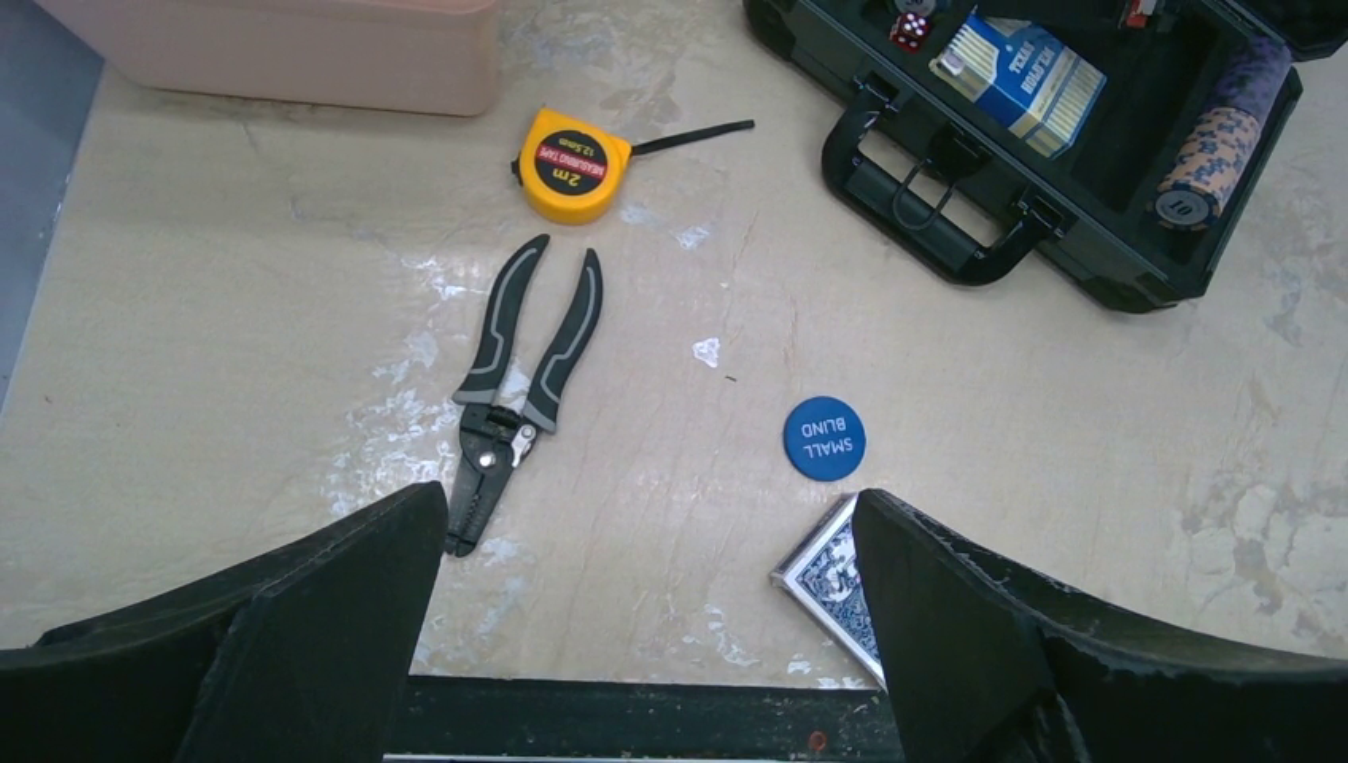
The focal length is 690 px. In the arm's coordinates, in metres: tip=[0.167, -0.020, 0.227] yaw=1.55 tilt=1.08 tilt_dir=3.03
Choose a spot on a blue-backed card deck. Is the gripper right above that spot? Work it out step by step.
Blue-backed card deck: at (816, 576)
Spot straight below the gripper: (591, 527)
Error right in the picture ~ 0.118 m
Error up in the picture ~ -0.026 m
Picture right, in the arm's axes = (cos(yaw), sin(yaw)) = (cos(1.55), sin(1.55)) = (0.021, 1.000)
Picture up, in the arm's axes = (-sin(yaw), cos(yaw)) = (-1.000, 0.021)
Move = error right * picture right + error up * picture up = 0.118 * (0.021, 1.000) + (-0.026) * (-1.000, 0.021) = (0.028, 0.117) m
Goal = tip + move = (0.167, -0.020) + (0.028, 0.117) = (0.195, 0.097) m
Distance to move = sqrt(0.028**2 + 0.117**2) = 0.120 m
Lined up (within 0.02 m)? 0.120 >= 0.02, so no
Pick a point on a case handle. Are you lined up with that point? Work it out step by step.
Case handle: at (970, 263)
Spot straight below the gripper: (591, 527)
Error right in the picture ~ 0.223 m
Error up in the picture ~ 0.159 m
Picture right, in the arm's axes = (cos(yaw), sin(yaw)) = (cos(1.55), sin(1.55)) = (0.021, 1.000)
Picture up, in the arm's axes = (-sin(yaw), cos(yaw)) = (-1.000, 0.021)
Move = error right * picture right + error up * picture up = 0.223 * (0.021, 1.000) + 0.159 * (-1.000, 0.021) = (-0.154, 0.226) m
Goal = tip + move = (0.167, -0.020) + (-0.154, 0.226) = (0.013, 0.206) m
Distance to move = sqrt((-0.154)**2 + 0.226**2) = 0.273 m
Lined up (within 0.02 m)? 0.273 >= 0.02, so no
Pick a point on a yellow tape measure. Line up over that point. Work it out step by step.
Yellow tape measure: at (573, 159)
Spot straight below the gripper: (591, 527)
Error right in the picture ~ -0.018 m
Error up in the picture ~ 0.199 m
Picture right, in the arm's axes = (cos(yaw), sin(yaw)) = (cos(1.55), sin(1.55)) = (0.021, 1.000)
Picture up, in the arm's axes = (-sin(yaw), cos(yaw)) = (-1.000, 0.021)
Move = error right * picture right + error up * picture up = -0.018 * (0.021, 1.000) + 0.199 * (-1.000, 0.021) = (-0.199, -0.014) m
Goal = tip + move = (0.167, -0.020) + (-0.199, -0.014) = (-0.032, -0.034) m
Distance to move = sqrt((-0.199)**2 + (-0.014)**2) = 0.199 m
Lined up before moving (within 0.02 m)? 0.199 >= 0.02, so no
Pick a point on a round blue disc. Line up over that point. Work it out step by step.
Round blue disc: at (825, 433)
Spot straight below the gripper: (591, 527)
Error right in the picture ~ 0.132 m
Error up in the picture ~ 0.054 m
Picture right, in the arm's axes = (cos(yaw), sin(yaw)) = (cos(1.55), sin(1.55)) = (0.021, 1.000)
Picture up, in the arm's axes = (-sin(yaw), cos(yaw)) = (-1.000, 0.021)
Move = error right * picture right + error up * picture up = 0.132 * (0.021, 1.000) + 0.054 * (-1.000, 0.021) = (-0.051, 0.133) m
Goal = tip + move = (0.167, -0.020) + (-0.051, 0.133) = (0.116, 0.113) m
Distance to move = sqrt((-0.051)**2 + 0.133**2) = 0.142 m
Lined up before moving (within 0.02 m)? 0.142 >= 0.02, so no
